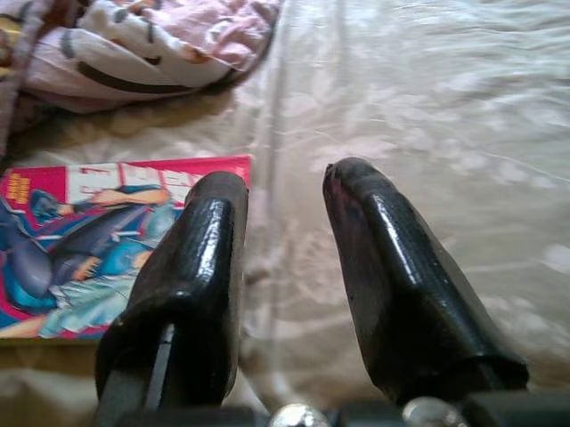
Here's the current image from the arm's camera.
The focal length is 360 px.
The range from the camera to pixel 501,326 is 20.3 centimetres.
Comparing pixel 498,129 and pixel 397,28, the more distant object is pixel 397,28.
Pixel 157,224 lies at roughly 25.6 centimetres from the camera.
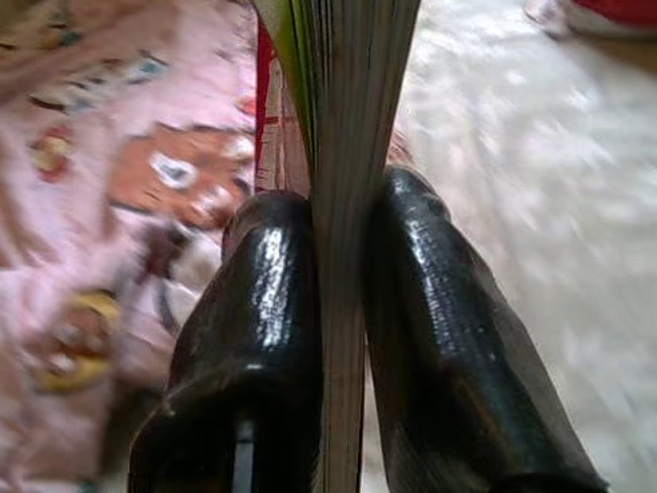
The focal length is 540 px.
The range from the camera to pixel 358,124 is 7.8 centimetres.
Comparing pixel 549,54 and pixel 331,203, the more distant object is pixel 549,54.
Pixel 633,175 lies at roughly 51.0 centimetres from the camera.
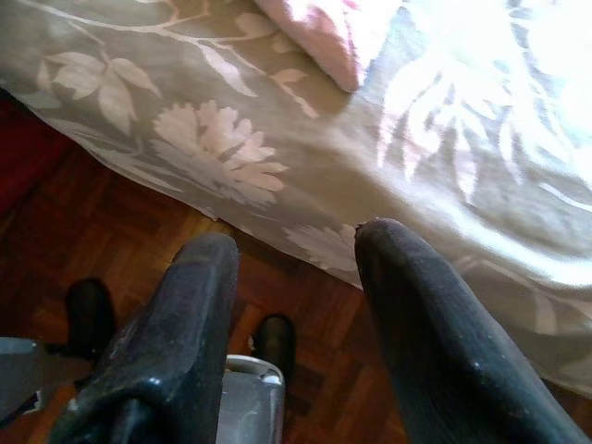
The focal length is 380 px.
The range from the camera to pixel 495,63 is 24.4 centimetres.
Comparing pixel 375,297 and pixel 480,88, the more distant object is pixel 480,88.
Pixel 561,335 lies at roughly 30.0 centimetres from the camera.
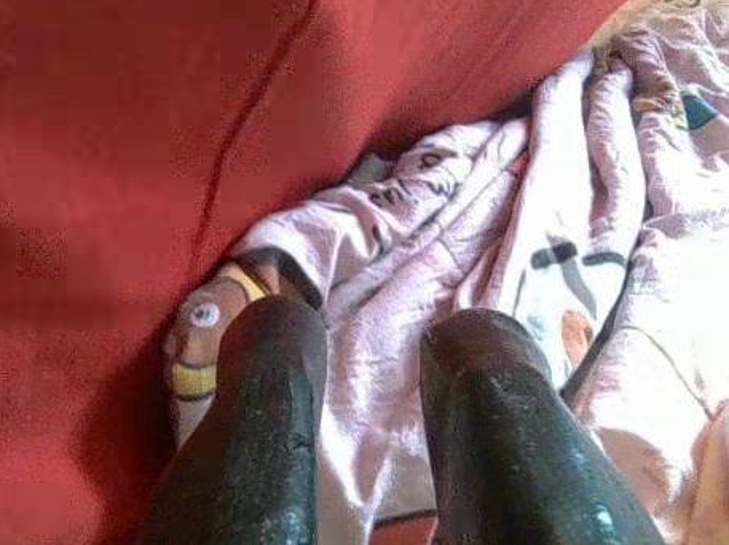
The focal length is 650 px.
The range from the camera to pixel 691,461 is 30.8 centimetres.
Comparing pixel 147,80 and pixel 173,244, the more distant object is pixel 173,244.
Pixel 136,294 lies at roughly 21.4 centimetres from the camera.
